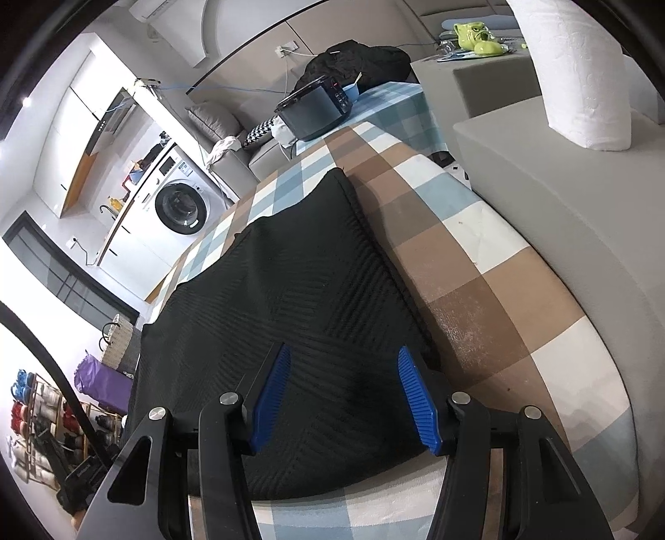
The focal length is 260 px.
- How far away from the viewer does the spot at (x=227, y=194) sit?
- 170.8 cm
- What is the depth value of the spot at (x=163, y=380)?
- 27.3 cm
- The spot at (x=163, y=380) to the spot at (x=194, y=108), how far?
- 208.4 cm
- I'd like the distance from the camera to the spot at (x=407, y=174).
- 26.9 cm
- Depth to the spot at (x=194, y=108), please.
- 135.7 cm
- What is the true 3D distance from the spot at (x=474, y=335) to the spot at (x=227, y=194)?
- 198.5 cm
